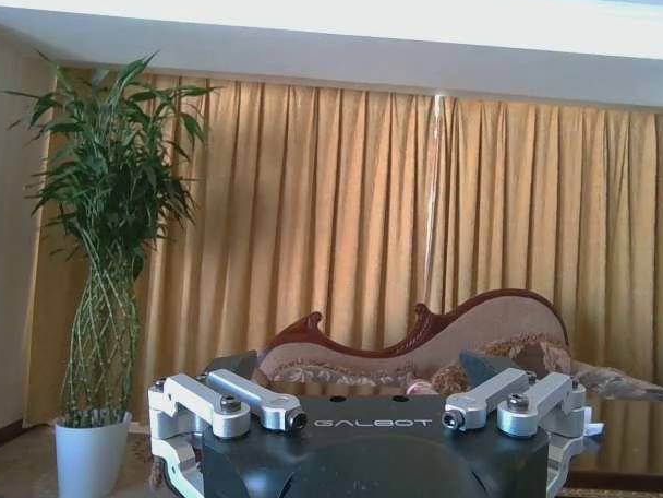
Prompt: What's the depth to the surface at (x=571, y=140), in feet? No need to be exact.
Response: 10 ft.

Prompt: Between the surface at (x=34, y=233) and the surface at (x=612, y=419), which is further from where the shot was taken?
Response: The surface at (x=34, y=233).

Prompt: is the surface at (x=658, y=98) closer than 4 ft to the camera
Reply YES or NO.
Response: NO.

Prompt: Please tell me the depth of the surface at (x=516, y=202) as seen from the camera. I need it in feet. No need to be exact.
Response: 10 ft.

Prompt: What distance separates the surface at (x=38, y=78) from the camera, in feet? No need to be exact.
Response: 9 ft.

